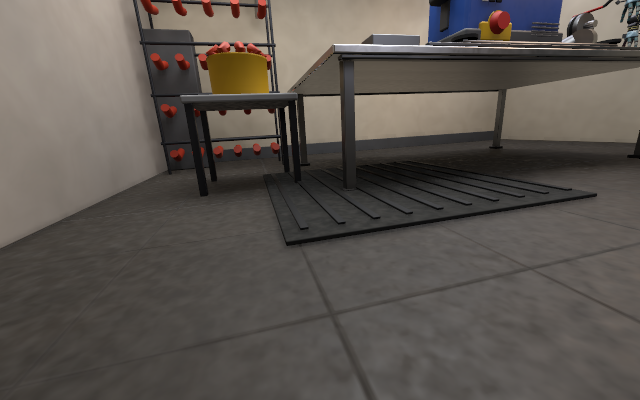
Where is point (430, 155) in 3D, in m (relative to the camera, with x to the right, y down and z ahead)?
(1.439, -0.580, 3.436)

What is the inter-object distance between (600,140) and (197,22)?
6.00 m

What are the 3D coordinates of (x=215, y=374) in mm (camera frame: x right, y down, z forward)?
(-190, 317, 480)

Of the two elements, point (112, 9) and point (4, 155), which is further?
point (112, 9)

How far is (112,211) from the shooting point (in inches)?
63.41

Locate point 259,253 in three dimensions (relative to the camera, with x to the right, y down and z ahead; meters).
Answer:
(-0.217, 0.192, 0.946)

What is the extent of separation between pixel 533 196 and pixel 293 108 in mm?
1522

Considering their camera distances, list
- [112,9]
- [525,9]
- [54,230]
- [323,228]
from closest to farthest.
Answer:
[323,228] → [54,230] → [525,9] → [112,9]

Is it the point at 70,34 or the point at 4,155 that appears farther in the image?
the point at 70,34

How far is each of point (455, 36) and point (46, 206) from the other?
2.65 meters

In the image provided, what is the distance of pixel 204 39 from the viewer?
3.73 meters

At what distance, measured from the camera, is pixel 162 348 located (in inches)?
21.47

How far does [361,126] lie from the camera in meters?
4.63

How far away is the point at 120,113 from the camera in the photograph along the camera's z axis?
7.615ft

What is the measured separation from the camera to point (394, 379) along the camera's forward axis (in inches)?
17.77

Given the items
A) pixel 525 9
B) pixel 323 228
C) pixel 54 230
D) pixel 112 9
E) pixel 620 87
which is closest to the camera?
pixel 323 228

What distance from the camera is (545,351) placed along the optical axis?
489 mm

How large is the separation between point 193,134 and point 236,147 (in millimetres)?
1449

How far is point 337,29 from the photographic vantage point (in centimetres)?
414.6

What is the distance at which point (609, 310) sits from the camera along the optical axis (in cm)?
58.0

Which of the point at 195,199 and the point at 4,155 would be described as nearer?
the point at 4,155

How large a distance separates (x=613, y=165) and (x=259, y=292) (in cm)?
296.3

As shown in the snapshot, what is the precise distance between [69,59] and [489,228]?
2.60 metres
